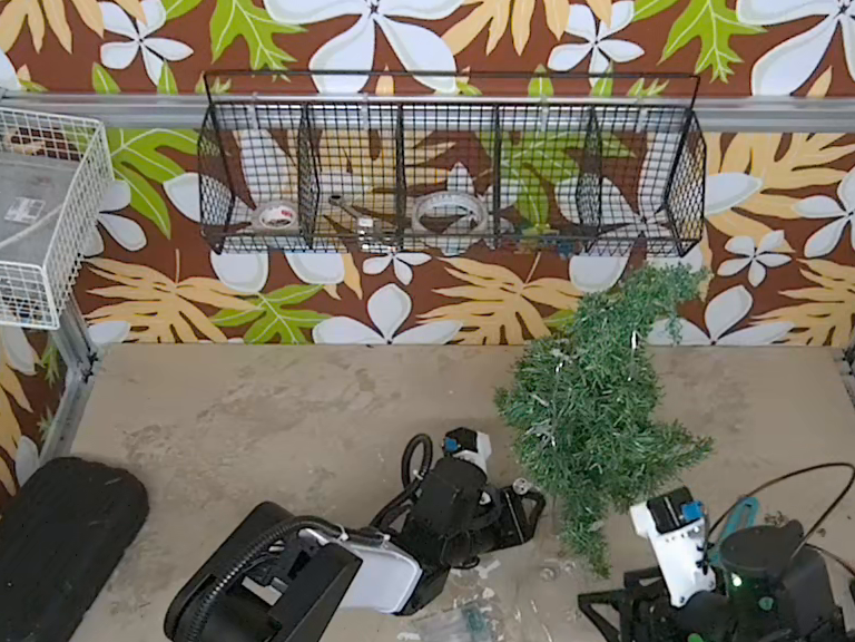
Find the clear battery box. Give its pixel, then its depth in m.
(470, 632), 0.943 m
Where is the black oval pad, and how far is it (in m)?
(29, 581), 0.918 m
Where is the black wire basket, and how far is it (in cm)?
(308, 158), 98.1 cm
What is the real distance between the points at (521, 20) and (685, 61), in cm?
19.4
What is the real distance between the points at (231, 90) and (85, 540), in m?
0.553
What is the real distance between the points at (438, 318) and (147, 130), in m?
0.473
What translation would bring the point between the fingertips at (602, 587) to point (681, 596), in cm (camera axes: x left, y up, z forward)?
-4.7, 1.0, -9.2
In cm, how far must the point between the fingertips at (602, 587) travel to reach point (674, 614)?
10.5
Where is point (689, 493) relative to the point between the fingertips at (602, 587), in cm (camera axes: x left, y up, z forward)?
-5.4, 9.6, -9.0
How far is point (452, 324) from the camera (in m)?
1.246
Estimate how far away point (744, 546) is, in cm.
60.5
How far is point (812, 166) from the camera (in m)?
1.033
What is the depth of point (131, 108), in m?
0.932
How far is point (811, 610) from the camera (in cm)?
57.3
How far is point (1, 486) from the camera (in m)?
1.062
